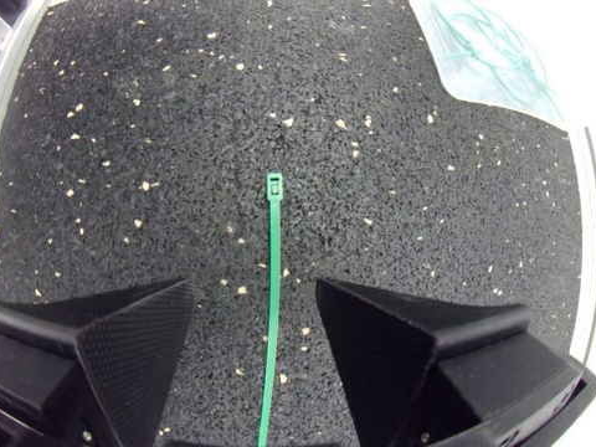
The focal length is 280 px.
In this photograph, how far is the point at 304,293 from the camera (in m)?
0.152

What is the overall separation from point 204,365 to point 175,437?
6.6 cm

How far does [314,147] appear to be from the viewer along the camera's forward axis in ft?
0.520

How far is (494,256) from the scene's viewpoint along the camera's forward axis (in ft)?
0.568

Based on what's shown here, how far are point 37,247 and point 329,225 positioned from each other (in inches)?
7.59

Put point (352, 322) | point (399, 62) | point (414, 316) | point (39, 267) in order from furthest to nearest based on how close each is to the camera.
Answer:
point (399, 62) > point (39, 267) > point (352, 322) > point (414, 316)

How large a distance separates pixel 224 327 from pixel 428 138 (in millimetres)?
174

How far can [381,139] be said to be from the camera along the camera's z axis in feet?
0.541

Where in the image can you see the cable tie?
[272,286]

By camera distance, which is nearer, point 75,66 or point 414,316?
point 414,316

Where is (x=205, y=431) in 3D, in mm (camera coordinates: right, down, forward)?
(-53, 135, 138)

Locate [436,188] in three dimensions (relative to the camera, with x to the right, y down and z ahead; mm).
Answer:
(91, -22, 168)

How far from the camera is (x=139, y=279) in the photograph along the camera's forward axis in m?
0.140

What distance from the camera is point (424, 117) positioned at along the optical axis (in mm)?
171

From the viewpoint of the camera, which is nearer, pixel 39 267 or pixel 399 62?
pixel 39 267

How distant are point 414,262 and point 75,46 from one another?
29.9 centimetres

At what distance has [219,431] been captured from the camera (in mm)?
139

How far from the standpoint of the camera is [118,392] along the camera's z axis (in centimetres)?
5.0
